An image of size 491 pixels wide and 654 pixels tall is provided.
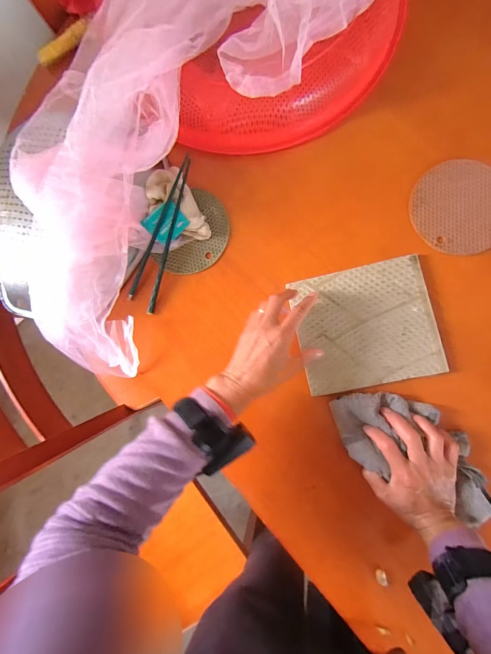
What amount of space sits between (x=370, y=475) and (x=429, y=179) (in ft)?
1.432

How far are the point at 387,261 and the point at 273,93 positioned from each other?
275mm

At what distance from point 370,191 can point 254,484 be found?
0.474m

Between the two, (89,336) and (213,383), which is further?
(89,336)

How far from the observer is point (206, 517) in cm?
87.0

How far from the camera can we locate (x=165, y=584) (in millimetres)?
809

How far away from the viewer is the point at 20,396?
0.638 meters

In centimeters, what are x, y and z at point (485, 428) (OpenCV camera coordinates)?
(34.7, 14.6, 43.8)

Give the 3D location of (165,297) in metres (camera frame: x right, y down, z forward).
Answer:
(-0.128, -0.047, 0.486)

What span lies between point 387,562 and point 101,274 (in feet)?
1.939

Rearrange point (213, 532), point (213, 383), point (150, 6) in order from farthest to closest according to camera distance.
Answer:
1. point (213, 532)
2. point (150, 6)
3. point (213, 383)

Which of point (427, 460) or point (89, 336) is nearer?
point (427, 460)

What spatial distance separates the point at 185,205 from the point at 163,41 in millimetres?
212

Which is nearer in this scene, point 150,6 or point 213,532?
point 150,6

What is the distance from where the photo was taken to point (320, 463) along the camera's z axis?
0.445 meters

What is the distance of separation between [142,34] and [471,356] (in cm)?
63.2

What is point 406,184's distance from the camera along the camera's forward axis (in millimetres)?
459

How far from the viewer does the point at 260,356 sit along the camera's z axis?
1.195 ft

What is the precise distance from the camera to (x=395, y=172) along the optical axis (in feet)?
1.512

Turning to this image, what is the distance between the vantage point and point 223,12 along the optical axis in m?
0.426

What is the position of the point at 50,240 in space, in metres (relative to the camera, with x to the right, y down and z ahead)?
(-0.282, -0.125, 0.438)

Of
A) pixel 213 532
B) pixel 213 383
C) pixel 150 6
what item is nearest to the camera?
pixel 213 383

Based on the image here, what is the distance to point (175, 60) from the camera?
42.9 centimetres
